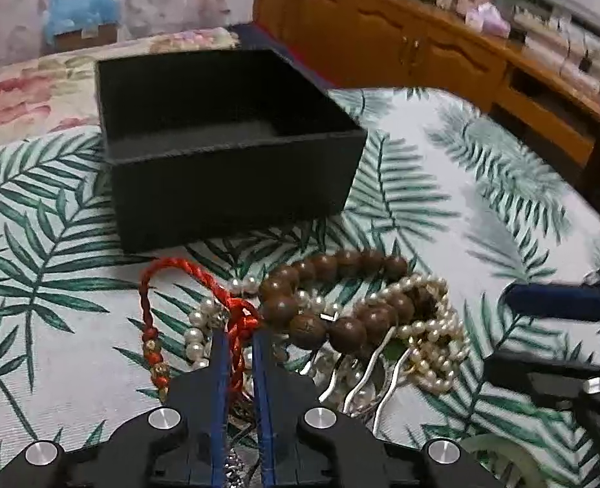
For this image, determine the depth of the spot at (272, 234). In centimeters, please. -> 21.5 cm
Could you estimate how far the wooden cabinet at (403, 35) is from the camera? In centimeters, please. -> 135.2 cm
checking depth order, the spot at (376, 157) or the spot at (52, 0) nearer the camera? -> the spot at (376, 157)
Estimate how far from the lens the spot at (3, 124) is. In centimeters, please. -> 72.2 cm
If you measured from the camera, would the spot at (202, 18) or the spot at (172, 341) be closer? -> the spot at (172, 341)
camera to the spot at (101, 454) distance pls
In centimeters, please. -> 6.0 cm
